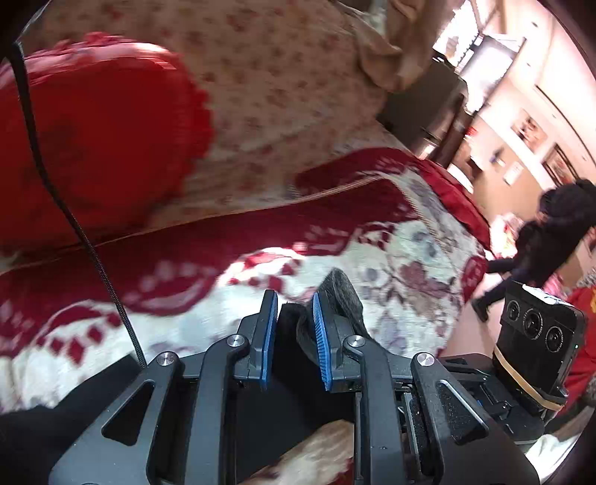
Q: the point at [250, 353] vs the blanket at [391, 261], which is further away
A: the blanket at [391, 261]
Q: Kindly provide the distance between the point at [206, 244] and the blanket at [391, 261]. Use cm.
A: 35.5 centimetres
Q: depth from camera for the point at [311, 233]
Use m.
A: 0.404 metres
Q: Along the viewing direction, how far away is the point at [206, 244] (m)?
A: 0.303 metres
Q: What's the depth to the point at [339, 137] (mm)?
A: 615 millimetres
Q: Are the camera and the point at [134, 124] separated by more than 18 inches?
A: no
